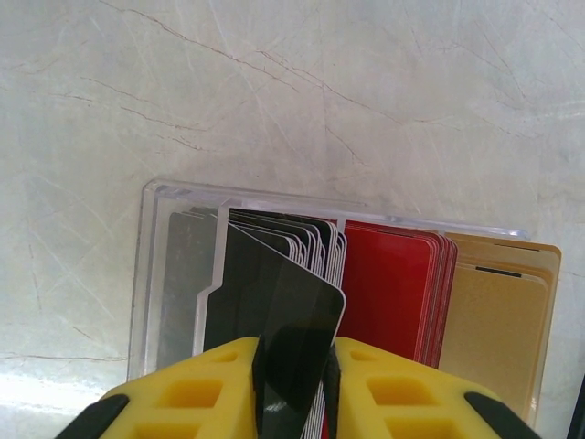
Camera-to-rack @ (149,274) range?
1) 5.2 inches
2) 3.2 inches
1
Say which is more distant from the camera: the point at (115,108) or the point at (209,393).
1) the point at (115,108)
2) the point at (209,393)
1
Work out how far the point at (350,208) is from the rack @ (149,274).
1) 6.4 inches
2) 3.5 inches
2
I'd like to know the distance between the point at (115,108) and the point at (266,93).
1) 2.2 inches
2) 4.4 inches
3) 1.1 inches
1
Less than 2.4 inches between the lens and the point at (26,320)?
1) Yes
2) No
2
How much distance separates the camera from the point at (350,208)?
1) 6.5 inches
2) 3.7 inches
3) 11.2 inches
1
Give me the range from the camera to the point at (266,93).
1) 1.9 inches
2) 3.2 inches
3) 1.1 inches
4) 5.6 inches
4
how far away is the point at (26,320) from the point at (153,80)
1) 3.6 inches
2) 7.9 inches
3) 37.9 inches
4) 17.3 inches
1
